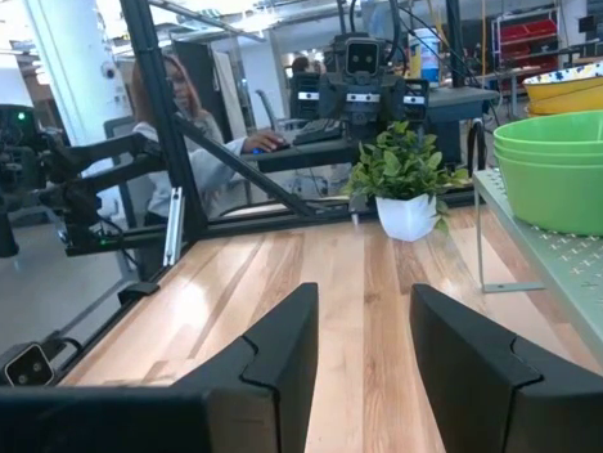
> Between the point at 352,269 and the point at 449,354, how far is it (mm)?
Roughly 497 millimetres.
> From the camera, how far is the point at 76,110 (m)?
Roughly 3.392 metres.
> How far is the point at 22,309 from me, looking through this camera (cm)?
Roughly 262.1 centimetres.
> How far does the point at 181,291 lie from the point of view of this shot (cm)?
Roughly 61.1 centimetres.
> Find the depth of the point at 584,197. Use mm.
Roughly 225 millimetres.
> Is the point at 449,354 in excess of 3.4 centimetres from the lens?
Yes.
